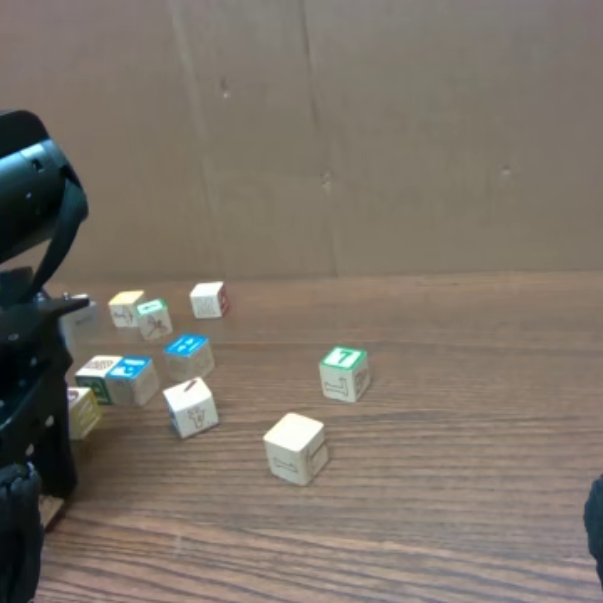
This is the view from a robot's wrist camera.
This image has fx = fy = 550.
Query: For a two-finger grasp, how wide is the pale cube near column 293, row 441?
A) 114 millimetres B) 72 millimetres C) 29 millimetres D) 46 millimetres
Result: D
